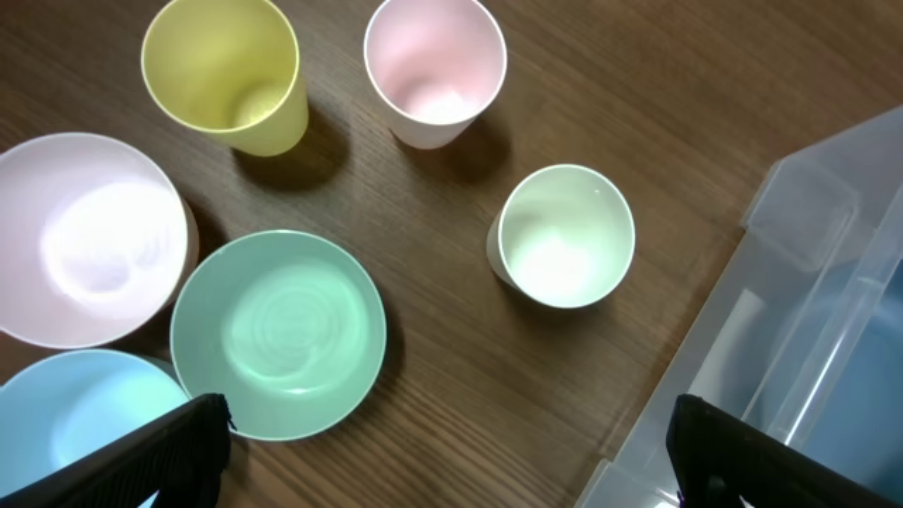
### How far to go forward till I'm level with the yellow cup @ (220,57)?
Roughly 9.0 inches ahead of the tips.

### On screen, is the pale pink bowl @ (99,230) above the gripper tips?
Yes.

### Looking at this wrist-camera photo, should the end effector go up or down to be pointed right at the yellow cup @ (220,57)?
Go up.

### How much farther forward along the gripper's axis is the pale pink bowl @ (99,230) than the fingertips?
It's 7.9 inches.

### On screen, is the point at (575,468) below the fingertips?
Yes.

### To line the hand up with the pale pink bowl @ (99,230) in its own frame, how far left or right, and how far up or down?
The gripper should go 9.0 inches to the left and 1.7 inches down.

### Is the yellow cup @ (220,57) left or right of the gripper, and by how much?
My estimate is 5.5 inches to the left.

